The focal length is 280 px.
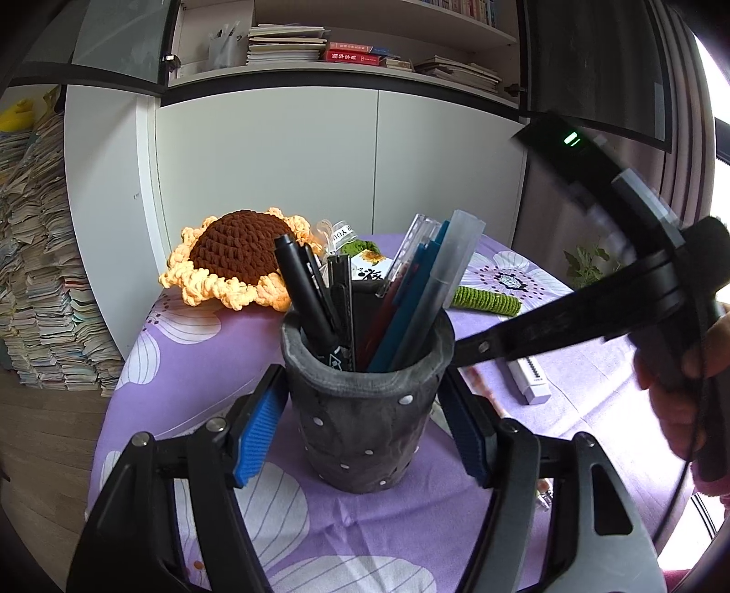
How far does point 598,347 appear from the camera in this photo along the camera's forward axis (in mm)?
237

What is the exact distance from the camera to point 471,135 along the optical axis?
0.642 meters

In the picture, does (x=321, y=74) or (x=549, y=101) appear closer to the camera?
(x=321, y=74)

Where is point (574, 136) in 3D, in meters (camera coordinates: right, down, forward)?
(0.084, -0.066, 0.076)

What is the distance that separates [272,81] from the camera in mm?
451

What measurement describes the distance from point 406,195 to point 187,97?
0.599 meters

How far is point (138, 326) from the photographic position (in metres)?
0.539

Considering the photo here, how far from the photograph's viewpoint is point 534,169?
753 mm

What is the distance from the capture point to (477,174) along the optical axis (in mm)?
714

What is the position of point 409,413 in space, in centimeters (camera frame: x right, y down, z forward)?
(1.5, 4.0, 9.1)

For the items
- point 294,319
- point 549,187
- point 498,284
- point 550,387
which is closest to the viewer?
point 294,319

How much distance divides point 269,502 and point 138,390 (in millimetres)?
151

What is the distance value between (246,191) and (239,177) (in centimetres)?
3.8

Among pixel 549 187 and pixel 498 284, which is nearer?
pixel 498 284

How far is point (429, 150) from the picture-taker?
2.087 ft

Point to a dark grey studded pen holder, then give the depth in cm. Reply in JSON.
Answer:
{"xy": [365, 411], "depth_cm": 8.5}

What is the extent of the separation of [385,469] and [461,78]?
995 mm

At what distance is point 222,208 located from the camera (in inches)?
21.68
